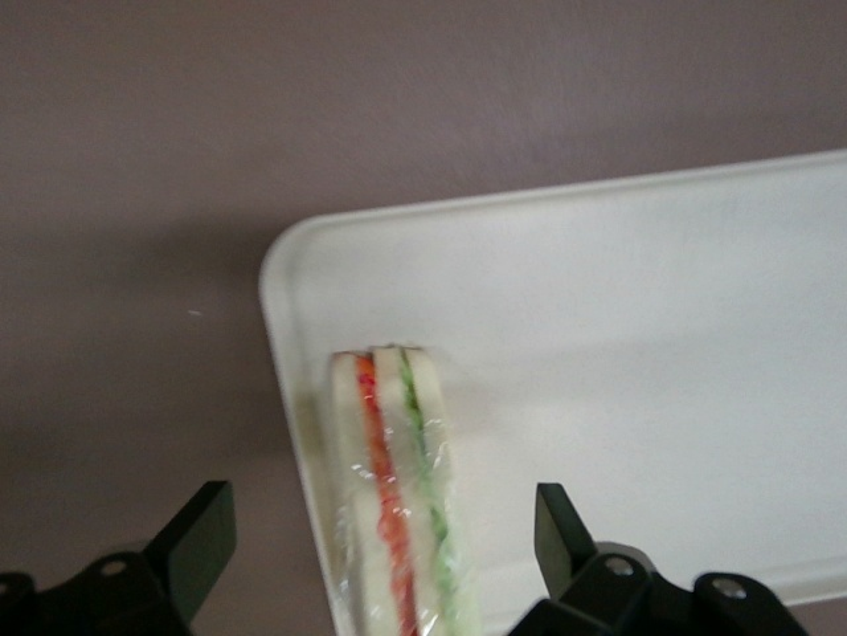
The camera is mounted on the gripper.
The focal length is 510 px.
how far ahead of the gripper tips is the sandwich seen at (x=396, y=510) along its axis Answer: Approximately 4.6 cm.
What is the Euclidean distance from the gripper fingertips to the cream tray seen at (x=634, y=331)? Answer: Approximately 16.6 cm.
Please check if the fingers are aligned to the sandwich seen at (x=396, y=510) within 2 cm. Answer: No.
